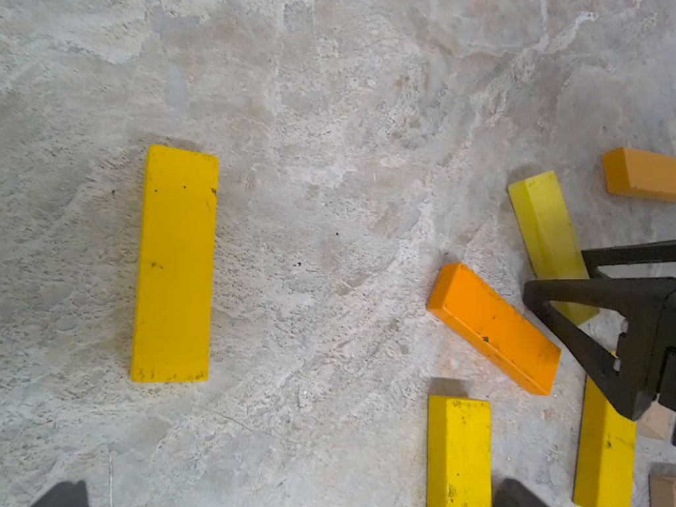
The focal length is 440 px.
1. Of the yellow block at pixel <181, 180> and the orange block at pixel <465, 303>, which one is farther from the camera? Use a full sentence.
Between the orange block at pixel <465, 303> and the yellow block at pixel <181, 180>, the greater distance from the camera belongs to the orange block.
2. How much is the width of the yellow block at pixel <181, 180>? Roughly is fine. Use a full sentence.
The real width of the yellow block at pixel <181, 180> is roughly 28 millimetres.
3. How wide is the orange block at pixel <465, 303>, so I know how far to open the claw? Roughly is fine. Use a full sentence.
A grasp on the orange block at pixel <465, 303> requires a jaw opening of about 31 millimetres.
4. Report the depth value at the yellow bar at pixel <605, 443>. Roughly is fine. Use a full sentence.
The distance from the camera to the yellow bar at pixel <605, 443> is 253 millimetres.
